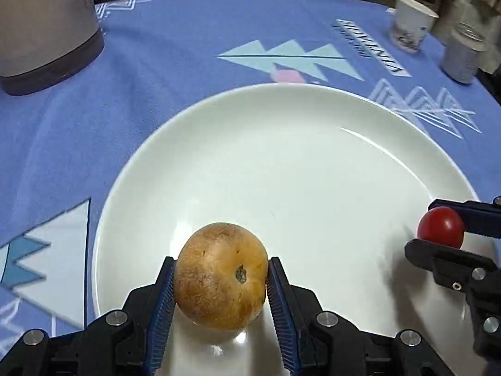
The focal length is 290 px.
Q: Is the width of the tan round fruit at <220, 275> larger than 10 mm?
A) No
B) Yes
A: B)
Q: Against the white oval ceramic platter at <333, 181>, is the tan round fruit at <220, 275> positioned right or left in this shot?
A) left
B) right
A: A)
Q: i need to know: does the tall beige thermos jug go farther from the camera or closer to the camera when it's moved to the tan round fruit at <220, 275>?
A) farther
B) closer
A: B)
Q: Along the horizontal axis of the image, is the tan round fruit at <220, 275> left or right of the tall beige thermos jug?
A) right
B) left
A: A)
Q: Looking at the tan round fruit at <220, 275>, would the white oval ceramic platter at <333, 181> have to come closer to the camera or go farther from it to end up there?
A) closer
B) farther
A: A)
